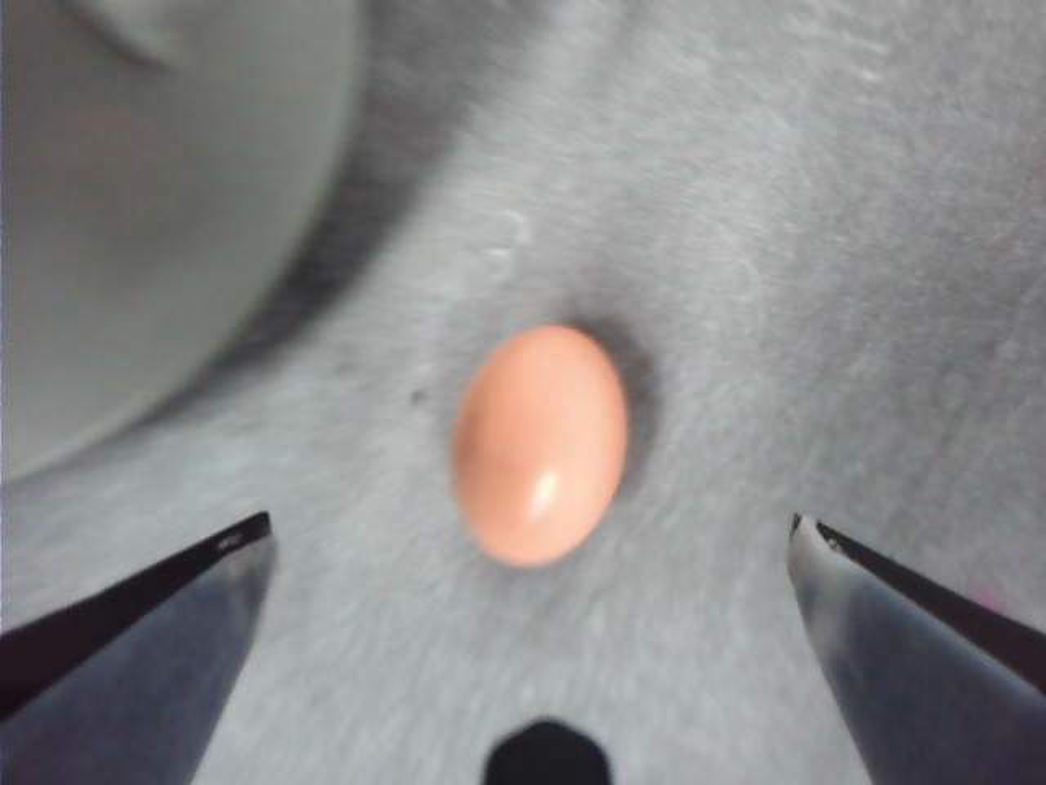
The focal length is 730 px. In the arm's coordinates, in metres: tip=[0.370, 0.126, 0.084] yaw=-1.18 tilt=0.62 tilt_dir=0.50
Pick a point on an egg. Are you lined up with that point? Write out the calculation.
Egg: at (543, 416)
Where the gripper would land, going straight down: (548, 542)
Offset right in the picture ≈ 0.000 m
Offset up in the picture ≈ 0.029 m
Picture right, in the arm's axes = (cos(yaw), sin(yaw)) = (cos(-1.18), sin(-1.18)) = (0.381, -0.925)
Picture up, in the arm's axes = (-sin(yaw), cos(yaw)) = (0.925, 0.381)
Move = offset right × picture right + offset up × picture up = 0.000 × (0.381, -0.925) + 0.029 × (0.925, 0.381) = (0.027, 0.011) m
Goal = tip + move = (0.370, 0.126) + (0.027, 0.011) = (0.397, 0.137) m
Distance to move = √(0.027² + 0.011²) = 0.029 m
Lined up (within 0.02 m)? 0.029 ≥ 0.02, so no
